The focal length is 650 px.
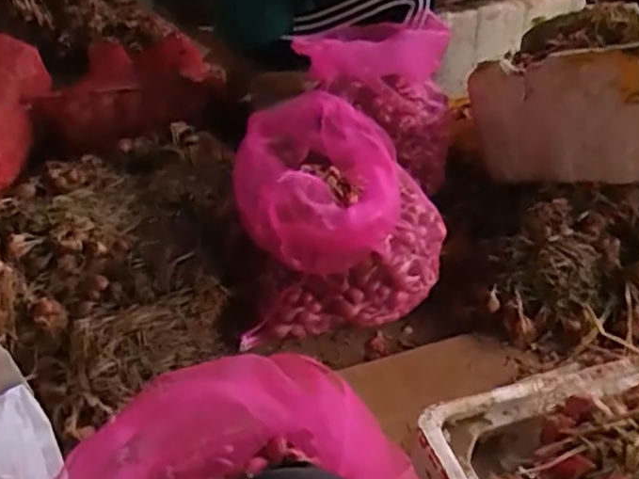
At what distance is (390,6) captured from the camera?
151.3 cm

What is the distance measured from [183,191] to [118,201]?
0.408 ft

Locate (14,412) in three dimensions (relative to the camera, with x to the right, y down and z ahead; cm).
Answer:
(-34.0, 19.3, 73.2)

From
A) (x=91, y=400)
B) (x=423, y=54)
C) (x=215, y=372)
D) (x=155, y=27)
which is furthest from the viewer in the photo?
(x=155, y=27)

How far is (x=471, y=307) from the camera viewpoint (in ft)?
3.86

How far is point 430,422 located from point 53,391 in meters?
0.72

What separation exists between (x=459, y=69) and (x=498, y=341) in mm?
1087

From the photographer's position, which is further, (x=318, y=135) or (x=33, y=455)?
(x=318, y=135)

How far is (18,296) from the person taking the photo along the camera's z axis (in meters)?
1.05

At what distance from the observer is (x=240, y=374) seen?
70.6cm

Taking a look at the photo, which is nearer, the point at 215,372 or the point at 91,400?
the point at 215,372

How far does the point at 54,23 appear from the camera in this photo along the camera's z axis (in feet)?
5.81

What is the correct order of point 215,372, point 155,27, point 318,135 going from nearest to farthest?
point 215,372 < point 318,135 < point 155,27

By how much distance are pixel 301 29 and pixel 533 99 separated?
0.57 meters

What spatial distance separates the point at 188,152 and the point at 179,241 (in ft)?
0.72

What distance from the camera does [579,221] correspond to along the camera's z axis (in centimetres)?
132.7

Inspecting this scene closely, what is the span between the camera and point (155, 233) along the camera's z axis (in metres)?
1.28

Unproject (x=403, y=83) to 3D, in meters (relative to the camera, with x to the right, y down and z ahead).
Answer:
(0.170, -0.318, 1.320)

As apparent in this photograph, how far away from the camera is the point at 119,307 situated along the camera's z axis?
1.08 metres

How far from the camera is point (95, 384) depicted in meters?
0.98

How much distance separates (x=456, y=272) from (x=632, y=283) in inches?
12.14

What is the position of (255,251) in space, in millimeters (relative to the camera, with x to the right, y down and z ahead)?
(-125, 24, 1271)

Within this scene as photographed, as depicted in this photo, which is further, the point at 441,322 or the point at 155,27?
the point at 155,27
